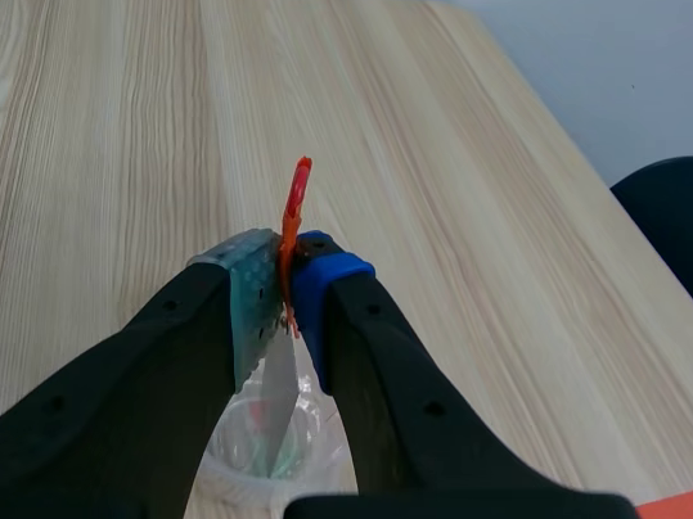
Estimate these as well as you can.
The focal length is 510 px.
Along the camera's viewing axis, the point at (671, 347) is 0.407 m out.
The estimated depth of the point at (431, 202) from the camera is 0.445 m.
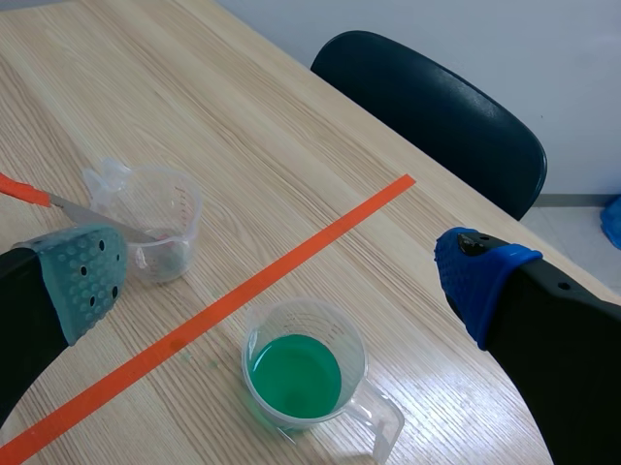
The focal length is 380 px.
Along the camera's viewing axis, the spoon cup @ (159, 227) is 0.422 m out.
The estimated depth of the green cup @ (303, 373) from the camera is 0.338 m.
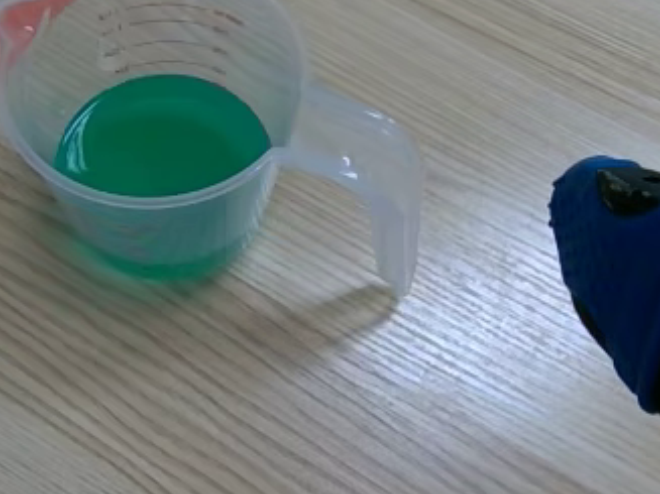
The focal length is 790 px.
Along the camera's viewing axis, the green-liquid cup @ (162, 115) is 0.298 m out.
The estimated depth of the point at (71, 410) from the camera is 0.272 m.
